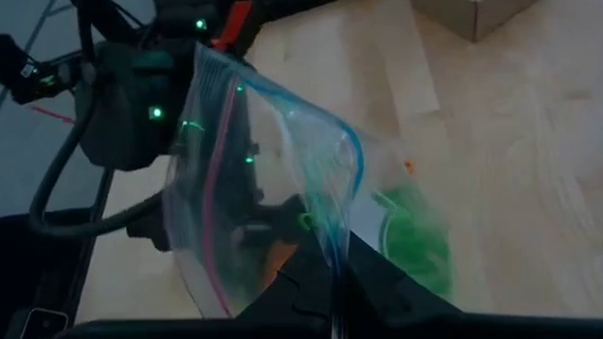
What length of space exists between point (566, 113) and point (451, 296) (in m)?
0.198

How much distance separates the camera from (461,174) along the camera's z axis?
33.8 cm

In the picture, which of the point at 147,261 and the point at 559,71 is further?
the point at 147,261

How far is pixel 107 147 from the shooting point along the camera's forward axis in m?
0.238

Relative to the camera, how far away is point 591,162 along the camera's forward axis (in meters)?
0.308

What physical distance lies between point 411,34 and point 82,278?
0.485 metres

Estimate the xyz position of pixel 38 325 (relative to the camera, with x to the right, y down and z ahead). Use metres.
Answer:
(-0.266, 0.157, 0.354)

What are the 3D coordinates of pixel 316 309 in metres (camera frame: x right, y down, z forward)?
(0.002, 0.023, 0.059)

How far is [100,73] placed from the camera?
228 millimetres

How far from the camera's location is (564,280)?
271mm

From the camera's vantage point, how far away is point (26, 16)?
108.58 inches

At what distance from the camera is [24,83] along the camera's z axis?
2.115 feet

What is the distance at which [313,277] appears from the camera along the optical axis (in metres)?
0.072

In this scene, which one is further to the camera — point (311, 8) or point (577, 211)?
point (311, 8)

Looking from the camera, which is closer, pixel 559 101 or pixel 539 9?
pixel 559 101

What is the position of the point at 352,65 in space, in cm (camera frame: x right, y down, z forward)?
(6.1, -12.6, 45.1)

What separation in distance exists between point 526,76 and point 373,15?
20.5 cm

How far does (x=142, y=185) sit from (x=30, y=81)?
1.250ft

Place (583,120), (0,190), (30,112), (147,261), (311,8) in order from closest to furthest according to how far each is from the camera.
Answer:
(583,120) < (147,261) < (311,8) < (0,190) < (30,112)

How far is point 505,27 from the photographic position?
0.405m

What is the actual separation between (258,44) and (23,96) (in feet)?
1.534

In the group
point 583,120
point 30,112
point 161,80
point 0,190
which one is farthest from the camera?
point 30,112

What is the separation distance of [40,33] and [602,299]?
340.9 cm
